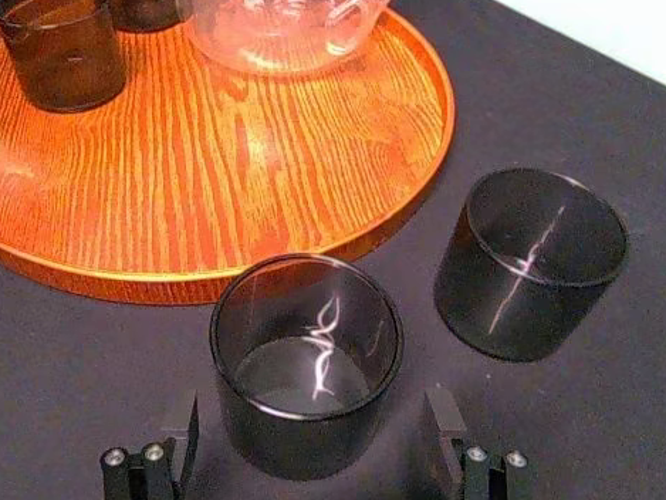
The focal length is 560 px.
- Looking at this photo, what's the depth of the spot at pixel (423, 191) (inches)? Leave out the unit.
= 11.9
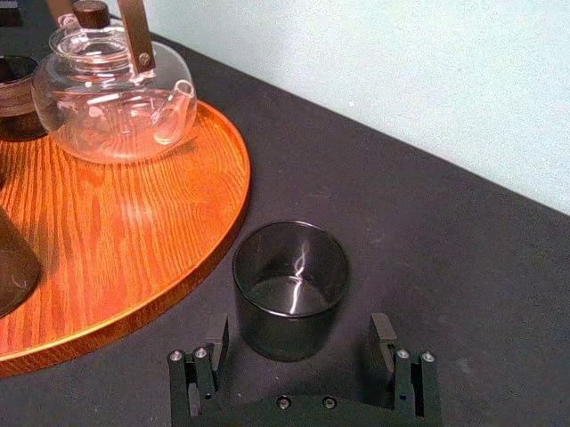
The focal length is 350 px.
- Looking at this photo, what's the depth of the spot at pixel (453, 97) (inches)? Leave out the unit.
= 13.3
